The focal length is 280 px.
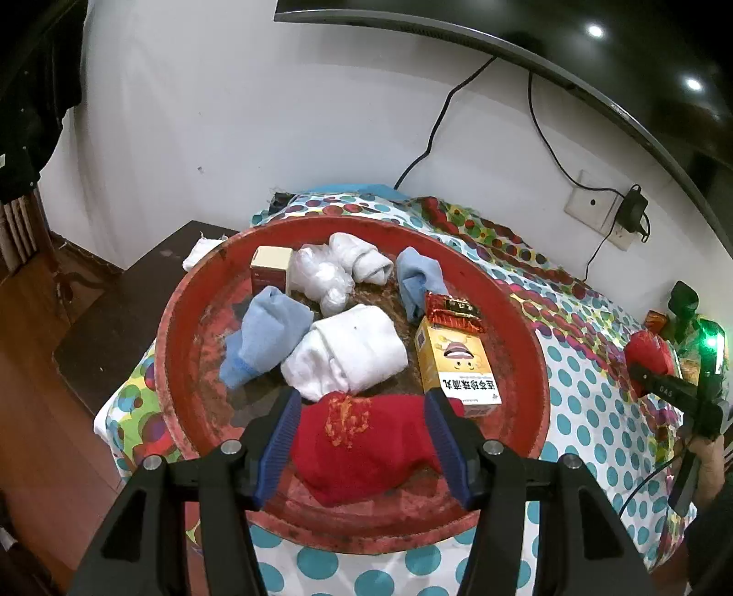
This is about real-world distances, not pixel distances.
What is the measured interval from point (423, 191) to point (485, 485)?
45.4cm

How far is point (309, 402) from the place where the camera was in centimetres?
19.1

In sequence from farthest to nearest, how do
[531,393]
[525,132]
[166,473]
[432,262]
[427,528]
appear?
[525,132] > [432,262] > [531,393] > [427,528] > [166,473]

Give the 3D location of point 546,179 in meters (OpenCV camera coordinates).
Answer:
(0.299, -0.221, 0.344)

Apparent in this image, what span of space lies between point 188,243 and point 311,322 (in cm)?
50.9

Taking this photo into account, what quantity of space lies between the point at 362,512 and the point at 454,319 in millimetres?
162

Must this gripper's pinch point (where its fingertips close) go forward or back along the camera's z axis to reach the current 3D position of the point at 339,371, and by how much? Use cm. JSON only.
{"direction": "forward", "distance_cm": 4.2}

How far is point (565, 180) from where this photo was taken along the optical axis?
1.083 ft

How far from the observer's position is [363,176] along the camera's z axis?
0.44 metres

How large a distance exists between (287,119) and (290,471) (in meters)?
0.52

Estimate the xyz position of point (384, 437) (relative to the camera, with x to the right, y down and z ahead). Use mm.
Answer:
(11, 61, 132)

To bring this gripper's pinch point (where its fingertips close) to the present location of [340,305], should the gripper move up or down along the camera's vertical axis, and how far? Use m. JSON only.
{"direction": "up", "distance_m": 0.044}

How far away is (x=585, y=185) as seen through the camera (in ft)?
1.03

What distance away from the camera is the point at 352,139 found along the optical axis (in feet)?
1.32

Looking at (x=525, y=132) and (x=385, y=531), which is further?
(x=525, y=132)

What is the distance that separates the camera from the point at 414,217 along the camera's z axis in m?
0.40

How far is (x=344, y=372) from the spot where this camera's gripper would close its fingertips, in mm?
42

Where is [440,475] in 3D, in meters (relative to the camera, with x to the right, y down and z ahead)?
(0.055, 0.111, 0.169)

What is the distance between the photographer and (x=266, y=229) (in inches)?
10.80

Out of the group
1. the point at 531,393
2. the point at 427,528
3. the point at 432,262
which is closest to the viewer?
the point at 427,528

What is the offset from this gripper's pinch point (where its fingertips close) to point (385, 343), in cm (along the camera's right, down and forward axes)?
(1.6, -1.7, 5.9)

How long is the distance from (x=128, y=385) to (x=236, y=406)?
9.9cm

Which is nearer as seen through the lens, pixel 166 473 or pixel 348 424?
pixel 166 473

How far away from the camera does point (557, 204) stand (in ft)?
1.19

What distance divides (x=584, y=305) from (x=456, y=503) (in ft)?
1.39

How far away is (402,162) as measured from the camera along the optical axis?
0.41 m
